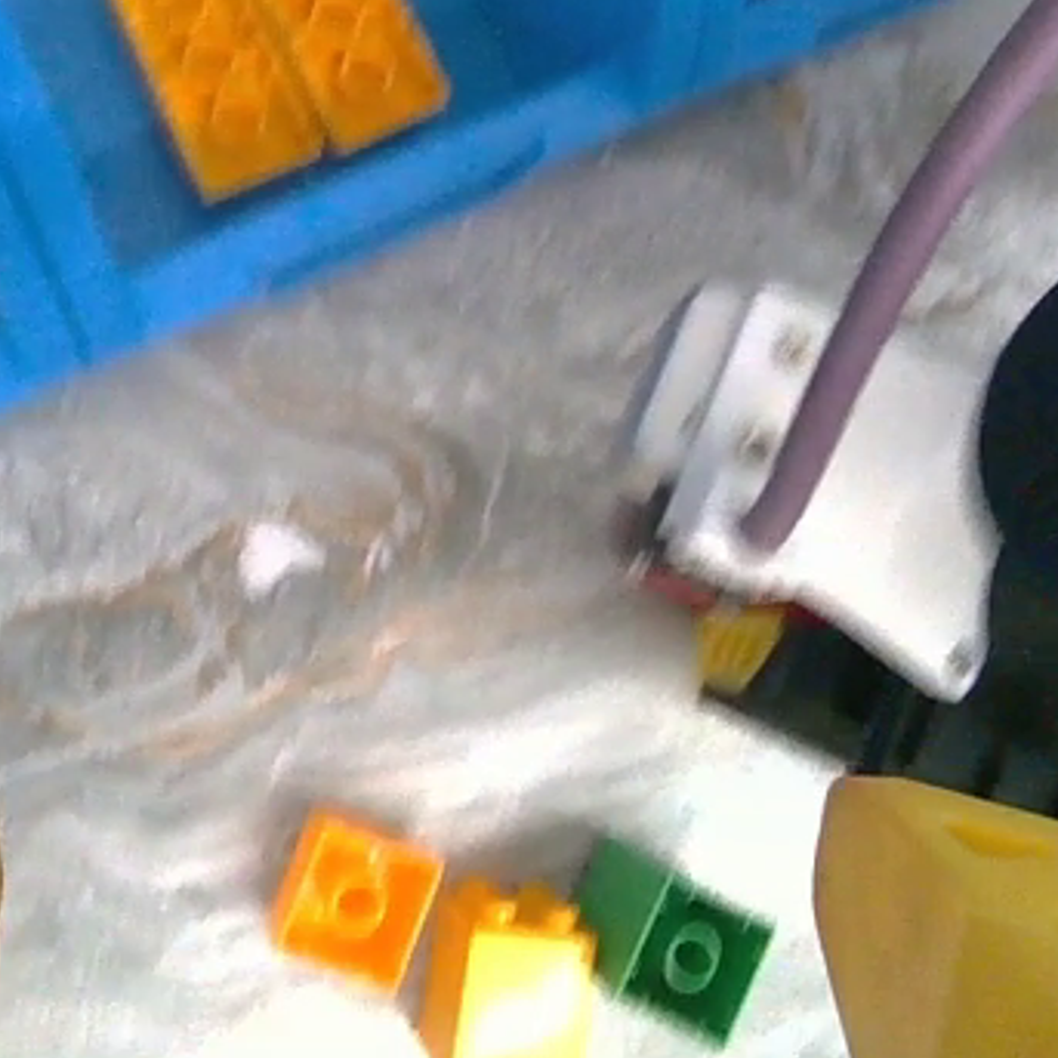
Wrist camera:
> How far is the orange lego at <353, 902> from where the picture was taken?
291 mm.
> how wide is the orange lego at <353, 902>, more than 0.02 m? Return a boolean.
True
